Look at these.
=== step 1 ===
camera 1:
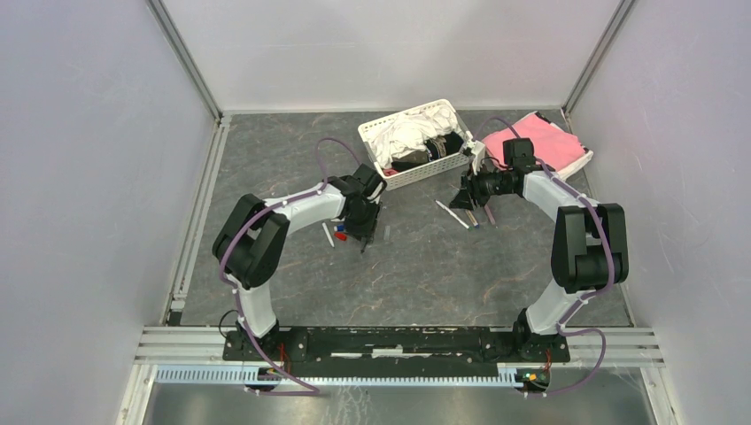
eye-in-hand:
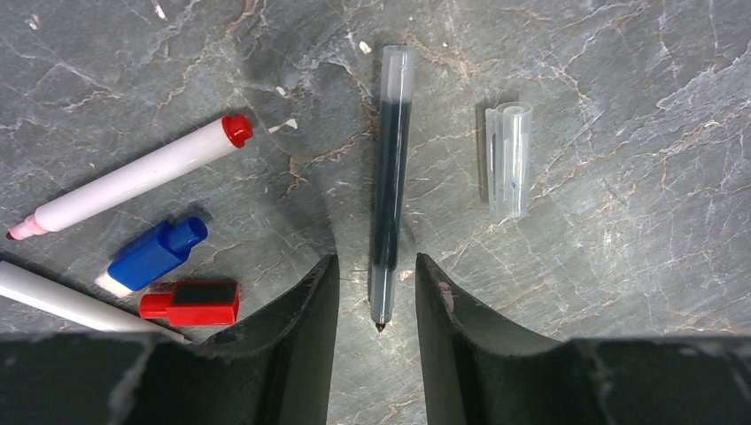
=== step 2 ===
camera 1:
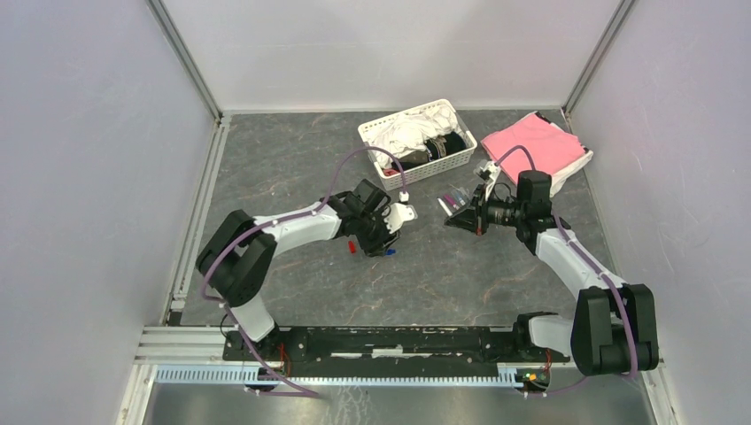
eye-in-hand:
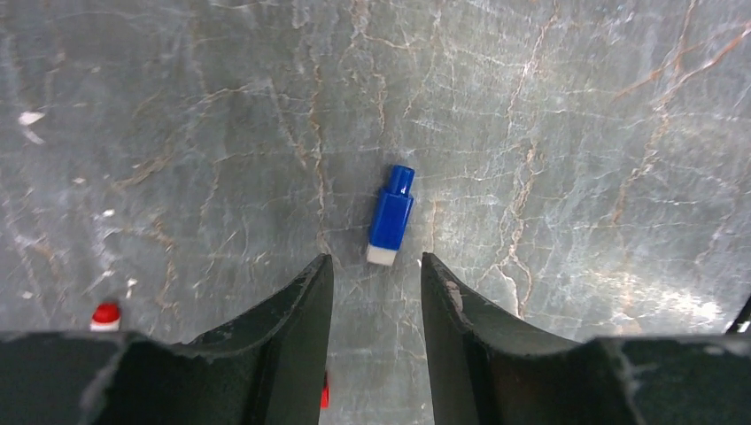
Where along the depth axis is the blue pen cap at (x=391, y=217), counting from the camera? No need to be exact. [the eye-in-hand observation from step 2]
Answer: 15 centimeters.
